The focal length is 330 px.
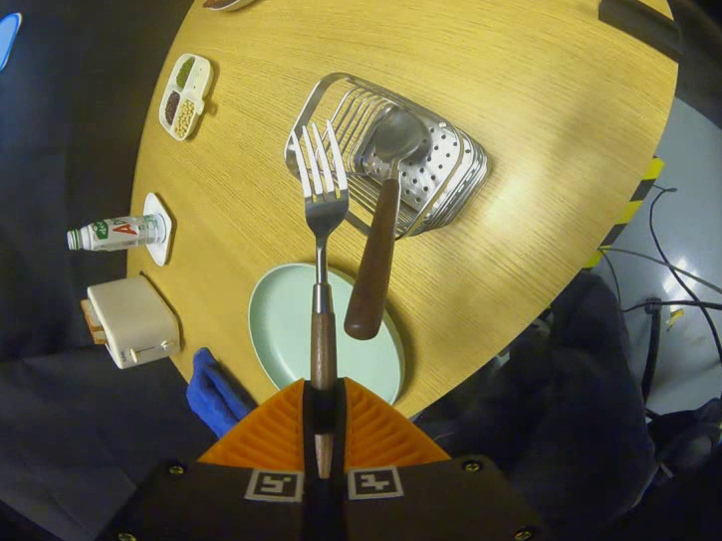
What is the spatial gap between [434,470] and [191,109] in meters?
0.585

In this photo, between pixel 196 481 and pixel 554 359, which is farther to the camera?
pixel 554 359

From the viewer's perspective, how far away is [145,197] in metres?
0.592

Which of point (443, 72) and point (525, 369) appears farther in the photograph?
point (525, 369)

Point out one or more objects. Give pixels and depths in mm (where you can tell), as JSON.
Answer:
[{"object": "spoon", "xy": [380, 223]}, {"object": "fork", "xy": [322, 214], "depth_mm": 151}, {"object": "pale green plate", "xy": [289, 322], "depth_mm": 358}, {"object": "wire cutlery holder", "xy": [444, 166]}, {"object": "table", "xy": [479, 14]}]

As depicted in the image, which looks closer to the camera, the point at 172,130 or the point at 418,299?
the point at 418,299

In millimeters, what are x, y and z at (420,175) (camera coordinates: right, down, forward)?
(48, -85, 244)

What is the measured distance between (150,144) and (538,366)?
3.102 ft

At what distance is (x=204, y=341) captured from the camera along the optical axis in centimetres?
52.1

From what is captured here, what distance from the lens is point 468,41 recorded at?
201 millimetres

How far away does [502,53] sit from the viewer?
0.189 m

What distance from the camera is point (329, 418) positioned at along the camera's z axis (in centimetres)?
11.9

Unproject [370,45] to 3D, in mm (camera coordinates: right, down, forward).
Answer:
(18, -257, 252)

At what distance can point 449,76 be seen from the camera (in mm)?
221

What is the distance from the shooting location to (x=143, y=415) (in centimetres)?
70.1

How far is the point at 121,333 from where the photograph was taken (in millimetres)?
463

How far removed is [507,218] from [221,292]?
0.399m

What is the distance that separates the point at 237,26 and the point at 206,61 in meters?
0.088
